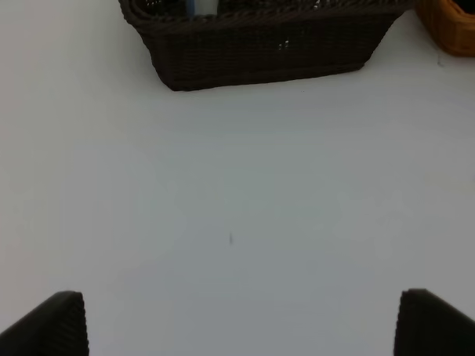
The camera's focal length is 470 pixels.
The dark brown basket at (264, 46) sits 40.8 centimetres from the gripper's fingertips.
